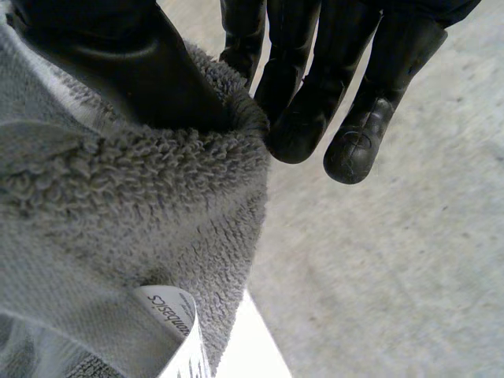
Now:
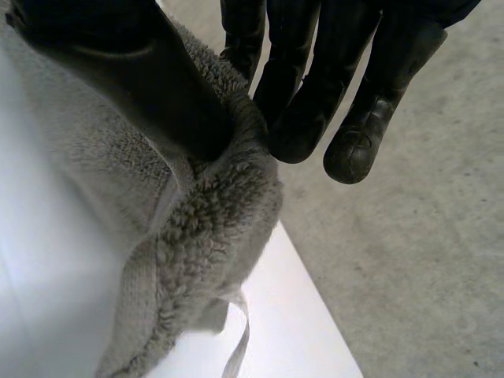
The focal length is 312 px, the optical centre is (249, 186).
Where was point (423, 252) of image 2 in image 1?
[371, 302]
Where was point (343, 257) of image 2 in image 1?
[298, 308]
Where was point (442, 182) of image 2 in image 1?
[385, 234]
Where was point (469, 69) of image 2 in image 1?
[401, 133]
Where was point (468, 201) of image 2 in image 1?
[408, 253]
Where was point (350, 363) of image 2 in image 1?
out of view
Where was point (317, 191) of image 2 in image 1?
[272, 242]
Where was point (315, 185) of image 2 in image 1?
[270, 236]
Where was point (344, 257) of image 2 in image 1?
[299, 307]
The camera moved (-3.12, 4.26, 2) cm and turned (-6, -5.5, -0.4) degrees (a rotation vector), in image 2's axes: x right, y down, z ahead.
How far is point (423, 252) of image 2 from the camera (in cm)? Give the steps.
Match in image 1: (371, 302)
Lens distortion: small
Without the rotation = (371, 302) rotated by (6, 5.5, 0.4) degrees = (401, 271)
Parallax in x = 401 − 423 = -22 px
Pixels from centre = 401 − 249 = 152 px
Depth = (focal length × move right − pixels from centre × move ahead) ÷ parallax = (312 × (-3.12) − 152 × 2) ÷ (-22) = (-973.44 − 304) ÷ (-22) = -1277.44 ÷ (-22) = 58.1 cm
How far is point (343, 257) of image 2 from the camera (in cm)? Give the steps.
Match in image 1: (298, 308)
Lens distortion: small
Without the rotation = (298, 308) rotated by (6, 5.5, 0.4) degrees = (326, 274)
Parallax in x = 326 − 343 = -17 px
Pixels from centre = 326 − 249 = 77 px
Depth = (focal length × move right − pixels from centre × move ahead) ÷ parallax = (312 × (-3.12) − 77 × 2) ÷ (-17) = (-973.44 − 154) ÷ (-17) = -1127.44 ÷ (-17) = 66.3 cm
